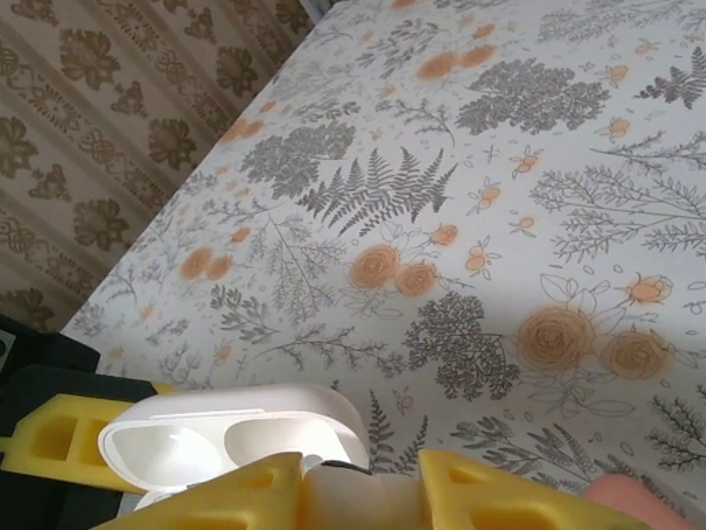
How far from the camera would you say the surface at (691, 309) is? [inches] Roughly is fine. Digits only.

10

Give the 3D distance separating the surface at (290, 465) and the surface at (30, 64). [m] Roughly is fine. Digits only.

0.66

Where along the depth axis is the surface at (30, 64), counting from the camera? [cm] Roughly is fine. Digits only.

59

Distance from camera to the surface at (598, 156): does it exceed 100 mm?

yep

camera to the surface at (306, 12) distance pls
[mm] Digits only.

818

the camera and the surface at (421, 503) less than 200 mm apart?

yep

